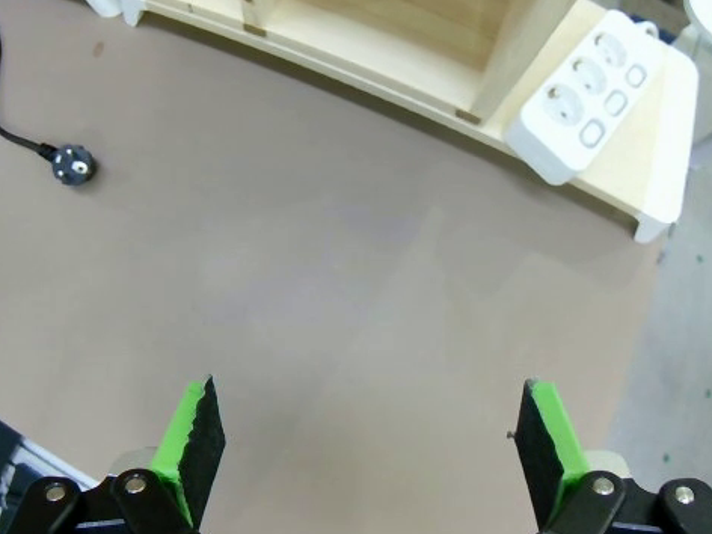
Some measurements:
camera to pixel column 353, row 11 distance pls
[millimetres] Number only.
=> 425
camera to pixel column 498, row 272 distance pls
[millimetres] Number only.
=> 471
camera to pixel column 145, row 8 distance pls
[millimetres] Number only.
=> 446
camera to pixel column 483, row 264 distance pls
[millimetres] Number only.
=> 471
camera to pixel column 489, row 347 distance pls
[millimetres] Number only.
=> 459
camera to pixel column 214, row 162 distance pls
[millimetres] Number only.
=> 466
